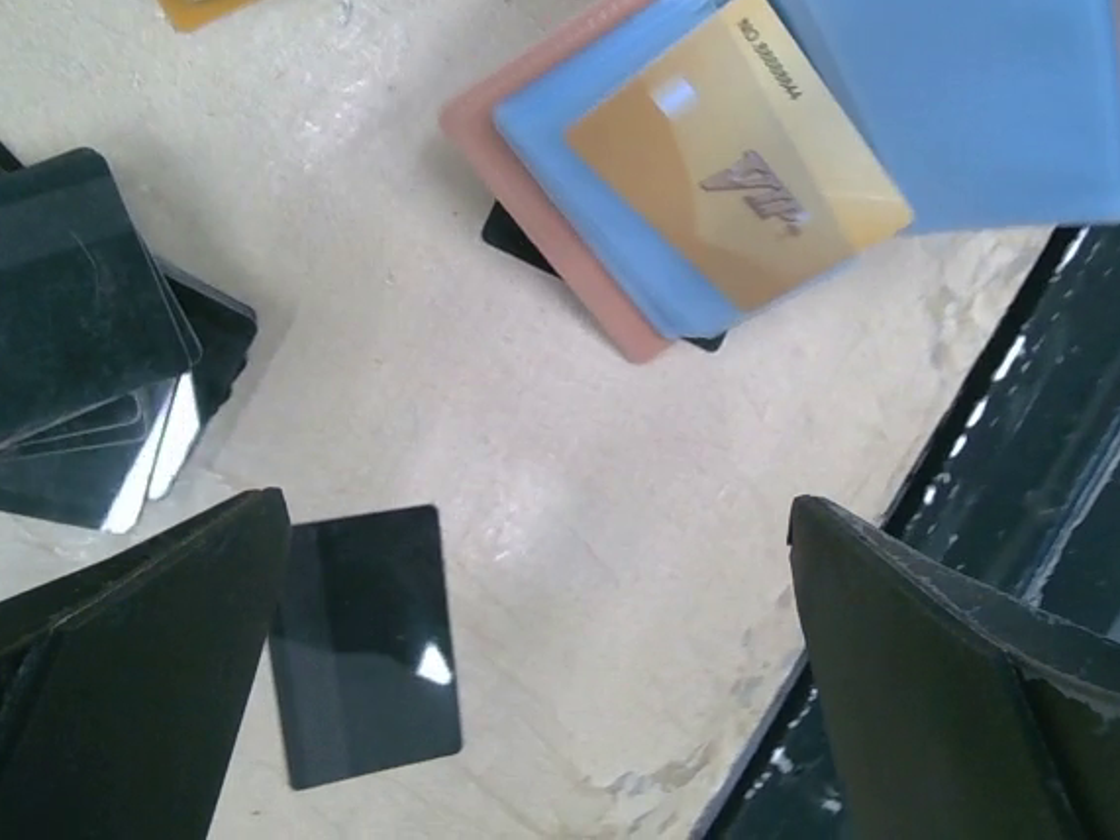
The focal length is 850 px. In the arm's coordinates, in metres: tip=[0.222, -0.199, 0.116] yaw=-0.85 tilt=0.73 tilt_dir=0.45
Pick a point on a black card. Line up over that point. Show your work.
Black card: at (361, 623)
Where the gripper would land: (463, 407)
Offset right in the image ≈ -0.032 m
Offset up in the image ≈ -0.065 m
Image right, in the arm's axes = (cos(yaw), sin(yaw)) = (cos(-0.85), sin(-0.85)) = (0.660, -0.751)
Image up, in the arm's axes = (-sin(yaw), cos(yaw)) = (0.751, 0.660)
Move = offset right · image right + offset up · image up = -0.032 · (0.660, -0.751) + (-0.065) · (0.751, 0.660) = (-0.070, -0.019) m
Target = tip + move = (0.222, -0.199) + (-0.070, -0.019) = (0.152, -0.218) m
Distance to move = √((-0.070)² + (-0.019)²) = 0.073 m
Already lined up (within 0.02 m)? 0.073 ≥ 0.02, so no
